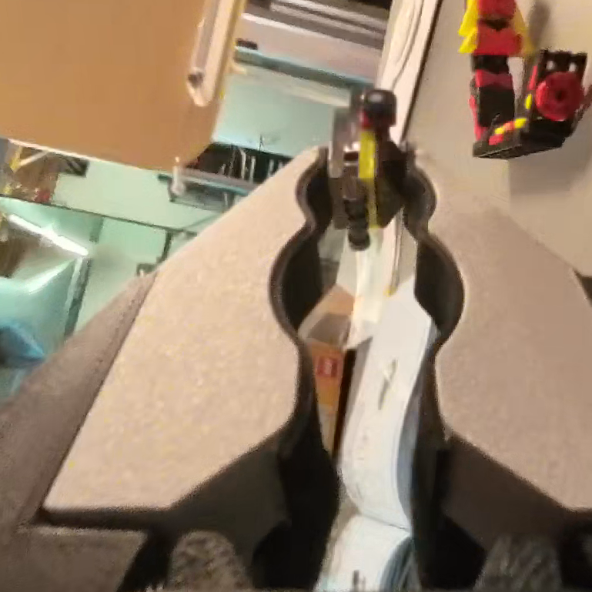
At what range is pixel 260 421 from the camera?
0.250 feet

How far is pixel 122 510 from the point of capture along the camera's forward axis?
0.070 metres

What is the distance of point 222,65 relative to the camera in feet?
1.595

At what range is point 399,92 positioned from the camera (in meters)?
0.497

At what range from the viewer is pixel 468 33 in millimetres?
246

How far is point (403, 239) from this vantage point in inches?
16.04

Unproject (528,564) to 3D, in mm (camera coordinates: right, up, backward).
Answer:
(23, -25, -60)

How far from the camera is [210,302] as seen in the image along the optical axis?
0.093 m

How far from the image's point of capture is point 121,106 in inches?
20.13

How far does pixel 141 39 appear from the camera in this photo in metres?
0.502
